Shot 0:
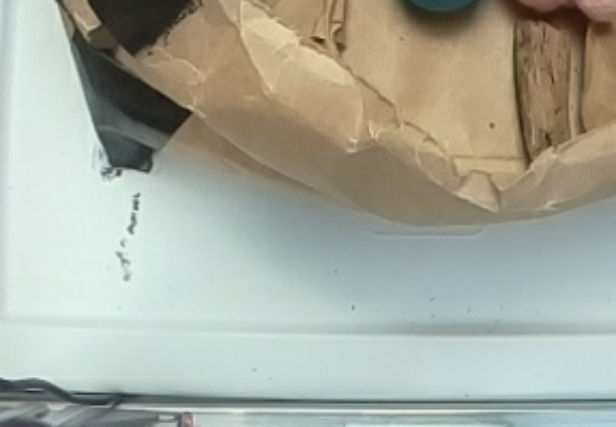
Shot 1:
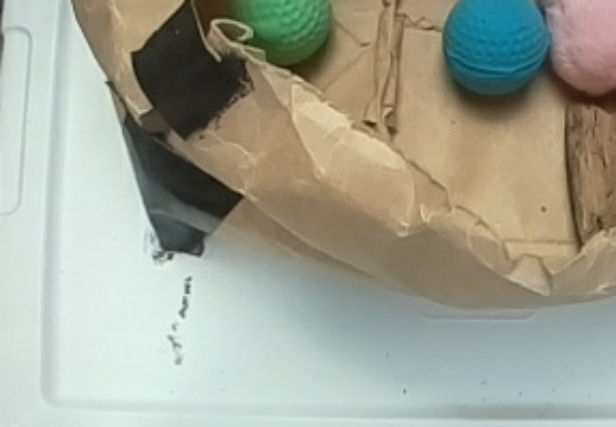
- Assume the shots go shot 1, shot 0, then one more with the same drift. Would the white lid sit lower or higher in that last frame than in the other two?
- Higher.
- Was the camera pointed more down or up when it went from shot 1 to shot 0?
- Down.
